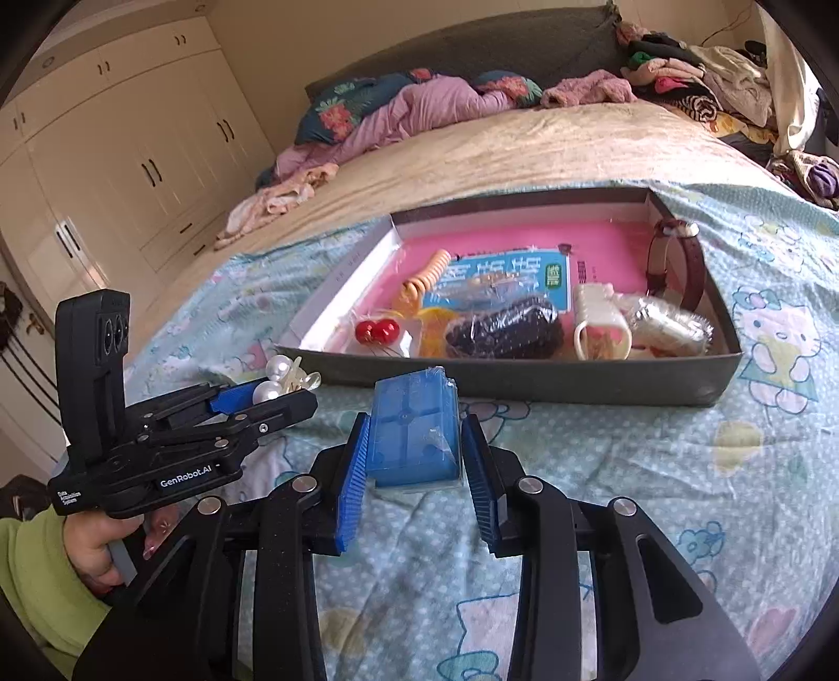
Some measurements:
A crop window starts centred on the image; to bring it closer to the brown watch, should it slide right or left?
right

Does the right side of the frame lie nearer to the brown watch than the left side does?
yes

